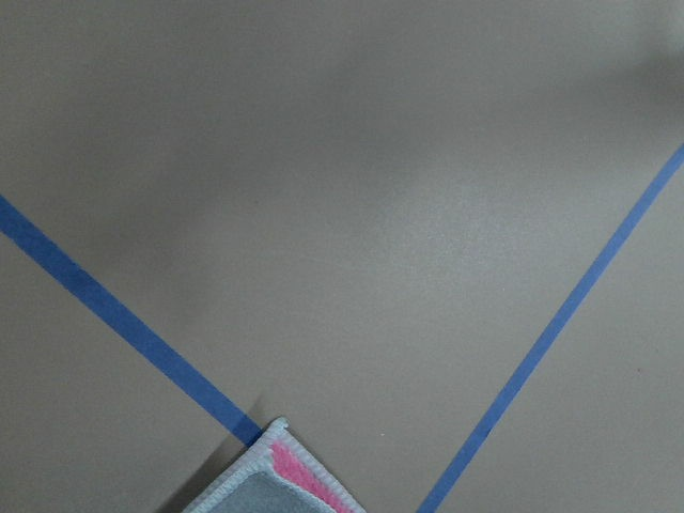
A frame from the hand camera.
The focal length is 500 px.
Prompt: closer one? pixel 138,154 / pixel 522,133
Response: pixel 138,154

